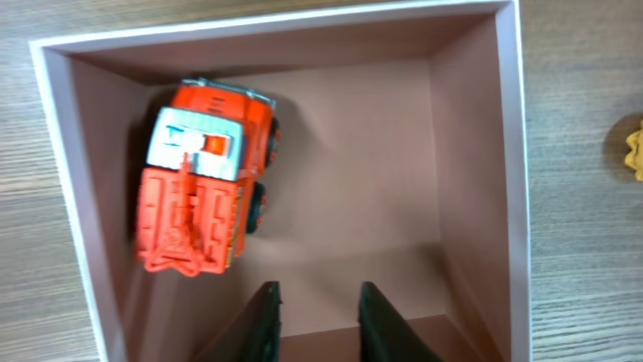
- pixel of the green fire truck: Not in view
- range to the red truck: 14.4 cm
